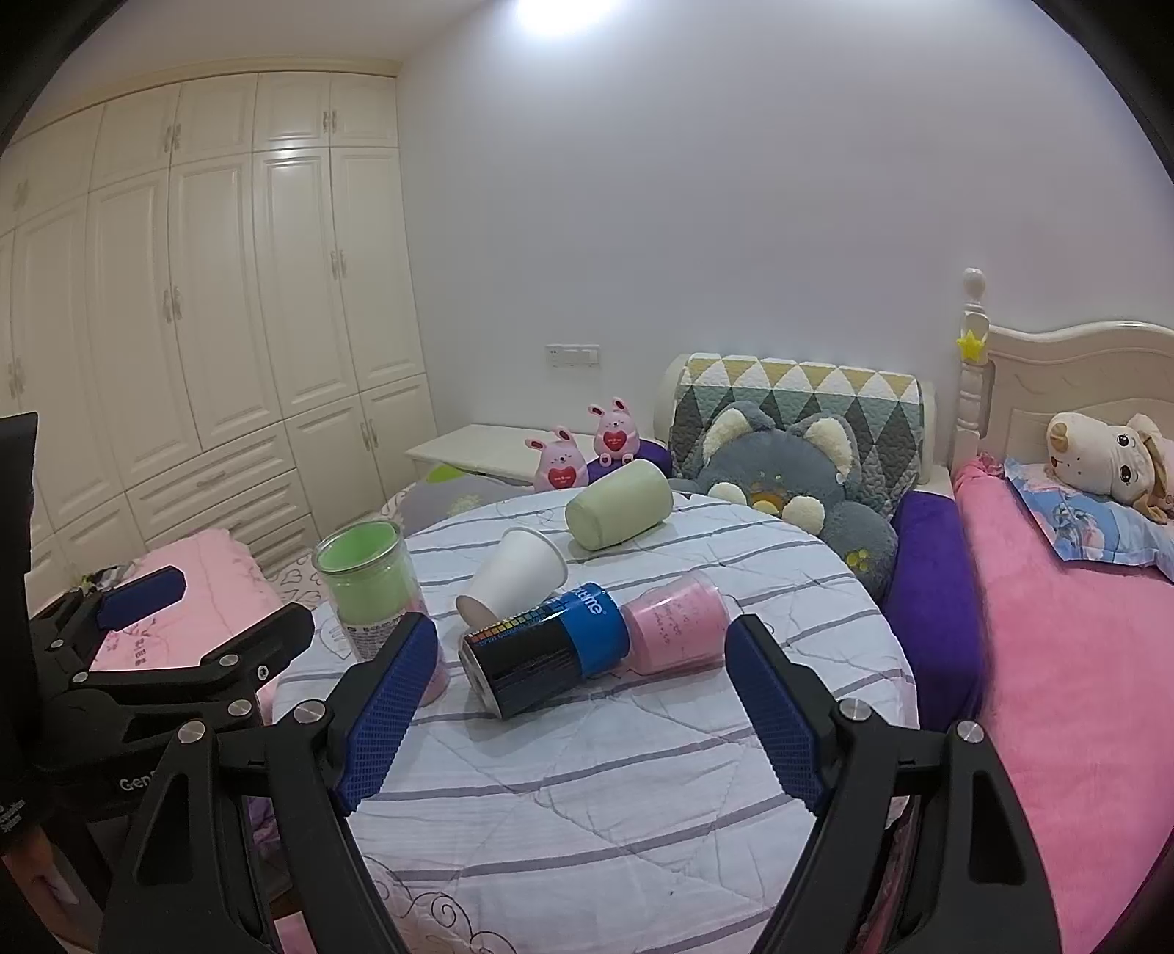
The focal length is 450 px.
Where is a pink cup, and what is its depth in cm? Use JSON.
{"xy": [679, 624], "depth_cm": 29.9}
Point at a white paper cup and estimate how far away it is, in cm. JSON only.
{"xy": [523, 568], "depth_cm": 38.1}
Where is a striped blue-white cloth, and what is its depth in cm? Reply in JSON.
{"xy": [621, 816], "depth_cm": 21.2}
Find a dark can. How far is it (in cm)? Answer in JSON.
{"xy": [544, 650], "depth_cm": 28.8}
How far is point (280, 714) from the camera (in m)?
0.290
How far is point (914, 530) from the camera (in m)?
0.680
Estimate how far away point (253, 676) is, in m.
0.106
